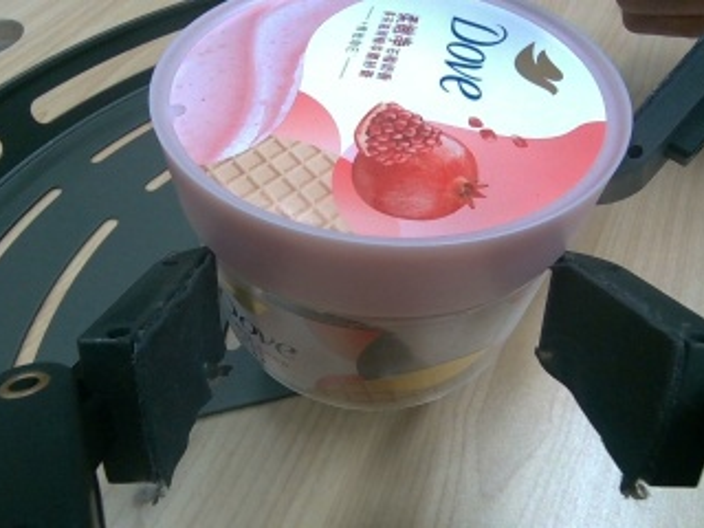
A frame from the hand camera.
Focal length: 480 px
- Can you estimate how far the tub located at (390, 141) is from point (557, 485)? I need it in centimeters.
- Around 13.0 centimetres.
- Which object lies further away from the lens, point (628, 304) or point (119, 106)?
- Point (119, 106).
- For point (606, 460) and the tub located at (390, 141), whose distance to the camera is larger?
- Point (606, 460).
